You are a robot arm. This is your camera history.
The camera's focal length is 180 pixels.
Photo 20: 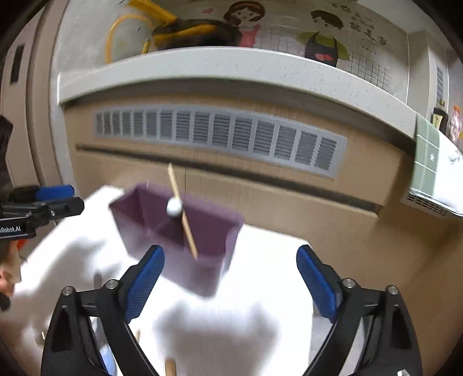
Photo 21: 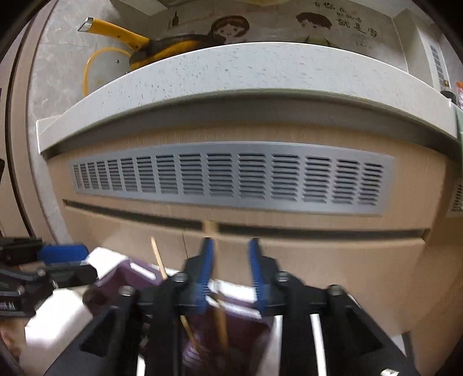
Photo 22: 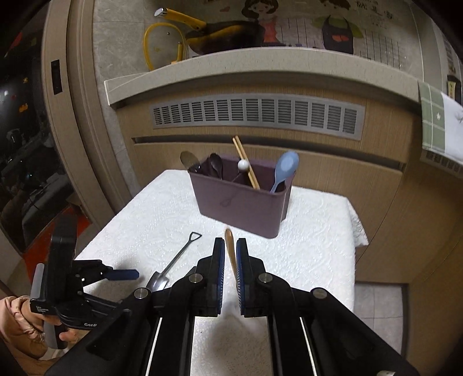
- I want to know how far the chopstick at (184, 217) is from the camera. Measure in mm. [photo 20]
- 246 mm
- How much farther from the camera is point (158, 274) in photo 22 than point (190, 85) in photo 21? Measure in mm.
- 110 mm
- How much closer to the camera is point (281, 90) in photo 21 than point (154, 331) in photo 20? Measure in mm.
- 31 mm
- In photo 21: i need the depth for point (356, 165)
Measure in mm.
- 165 mm
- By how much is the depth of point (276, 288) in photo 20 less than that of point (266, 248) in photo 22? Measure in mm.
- 45 mm
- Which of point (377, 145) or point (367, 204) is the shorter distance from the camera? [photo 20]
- Point (377, 145)
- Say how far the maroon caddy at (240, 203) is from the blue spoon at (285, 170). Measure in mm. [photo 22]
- 94 mm
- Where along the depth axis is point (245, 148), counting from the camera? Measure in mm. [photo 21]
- 192 mm
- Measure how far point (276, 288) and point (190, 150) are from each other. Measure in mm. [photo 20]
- 294 mm
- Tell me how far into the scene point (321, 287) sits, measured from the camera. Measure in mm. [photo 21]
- 240 mm
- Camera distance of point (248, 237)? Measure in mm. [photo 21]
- 246 mm
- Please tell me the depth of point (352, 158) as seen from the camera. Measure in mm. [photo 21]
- 164 mm
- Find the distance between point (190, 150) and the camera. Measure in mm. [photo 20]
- 331 mm
